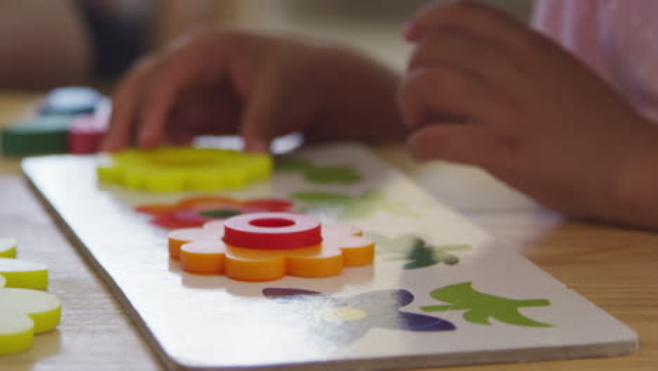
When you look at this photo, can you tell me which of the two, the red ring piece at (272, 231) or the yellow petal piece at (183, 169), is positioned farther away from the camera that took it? It would be the yellow petal piece.
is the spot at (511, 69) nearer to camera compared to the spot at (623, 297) no
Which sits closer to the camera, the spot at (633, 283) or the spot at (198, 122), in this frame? The spot at (633, 283) is closer to the camera.
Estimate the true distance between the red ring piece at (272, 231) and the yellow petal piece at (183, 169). My estimate is 15.3 centimetres.
